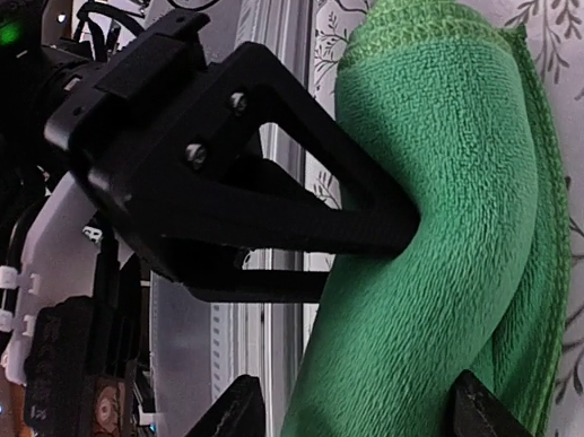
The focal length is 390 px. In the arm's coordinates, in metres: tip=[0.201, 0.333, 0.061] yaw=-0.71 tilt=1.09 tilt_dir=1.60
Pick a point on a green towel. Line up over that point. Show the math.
Green towel: at (441, 96)
Spot straight below the gripper: (353, 391)
Gap right in the picture ≈ 0.028 m
Gap up in the picture ≈ 0.077 m
Picture right, in the arm's axes = (cos(yaw), sin(yaw)) = (cos(-0.71), sin(-0.71)) = (0.758, -0.652)
Picture up, in the arm's axes = (-sin(yaw), cos(yaw)) = (0.652, 0.758)
Move = gap right × picture right + gap up × picture up = 0.028 × (0.758, -0.652) + 0.077 × (0.652, 0.758) = (0.071, 0.040) m
New position = tip + move = (0.201, 0.333) + (0.071, 0.040) = (0.272, 0.373) m
Distance to move = √(0.071² + 0.040²) = 0.081 m
Lined up to begin with (within 0.02 m)? 0.081 ≥ 0.02, so no
